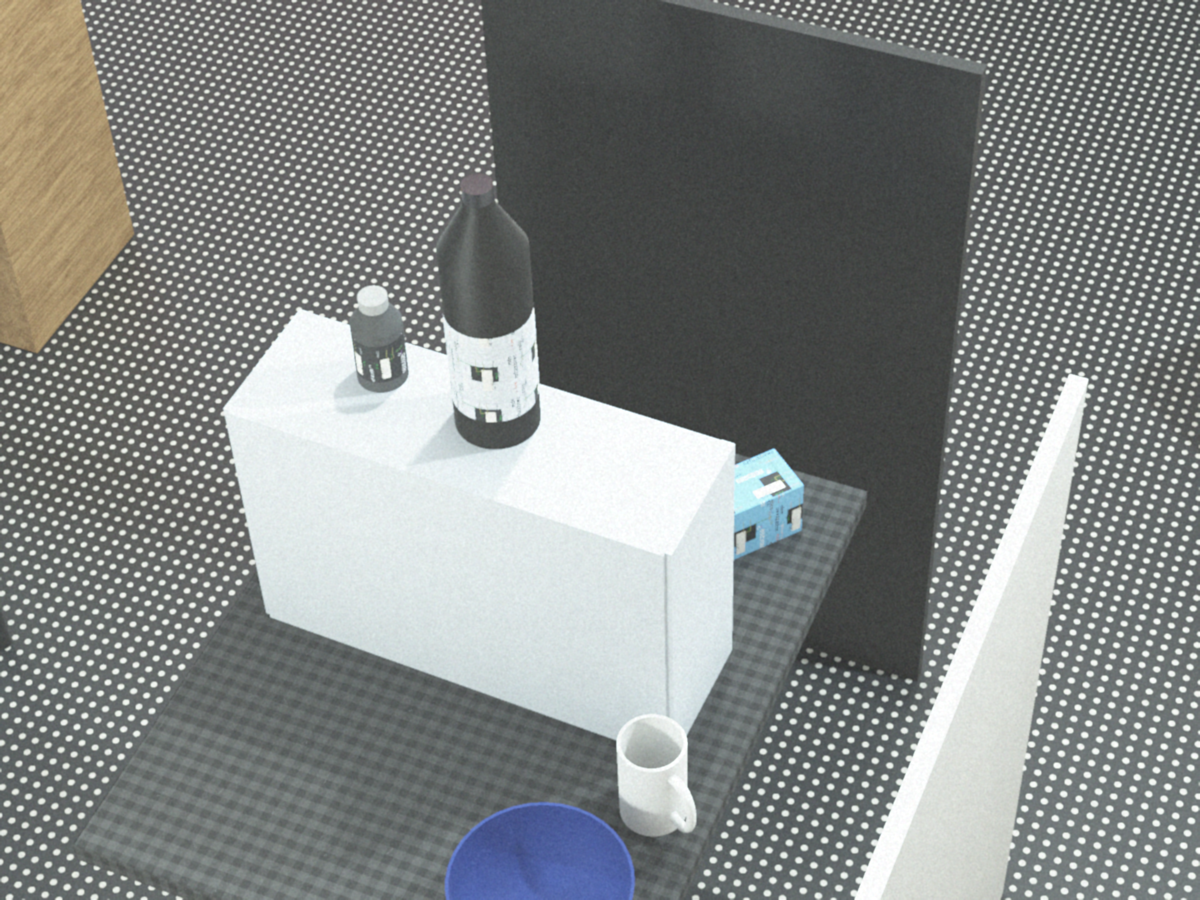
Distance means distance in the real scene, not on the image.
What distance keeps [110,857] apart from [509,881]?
0.417 metres

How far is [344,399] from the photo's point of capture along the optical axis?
247.3 cm

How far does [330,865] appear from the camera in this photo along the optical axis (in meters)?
2.481

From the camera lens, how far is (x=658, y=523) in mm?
2345

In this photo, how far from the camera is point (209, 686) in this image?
2643 mm

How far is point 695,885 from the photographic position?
3.312 metres

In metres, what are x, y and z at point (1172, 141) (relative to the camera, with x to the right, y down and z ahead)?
(1.028, -0.554, 4.342)

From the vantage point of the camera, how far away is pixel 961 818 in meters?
2.568

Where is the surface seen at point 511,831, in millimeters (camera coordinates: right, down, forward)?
(-90, 386, 2446)

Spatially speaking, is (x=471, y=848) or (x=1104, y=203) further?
(x=1104, y=203)

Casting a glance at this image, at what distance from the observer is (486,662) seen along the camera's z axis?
2.581m

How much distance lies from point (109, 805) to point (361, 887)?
11.51 inches

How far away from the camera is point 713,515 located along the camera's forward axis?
2417 mm

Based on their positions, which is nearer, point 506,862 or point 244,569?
point 506,862

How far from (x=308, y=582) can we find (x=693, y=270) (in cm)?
76.3

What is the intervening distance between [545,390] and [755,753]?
44.81 inches

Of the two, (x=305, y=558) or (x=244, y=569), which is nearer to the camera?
(x=305, y=558)

